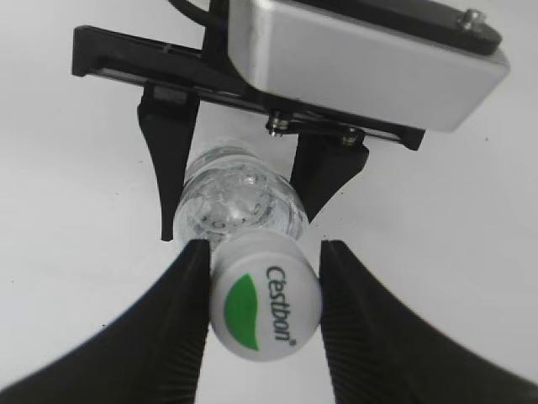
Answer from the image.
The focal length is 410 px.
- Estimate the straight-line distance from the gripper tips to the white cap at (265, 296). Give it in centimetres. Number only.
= 1.7
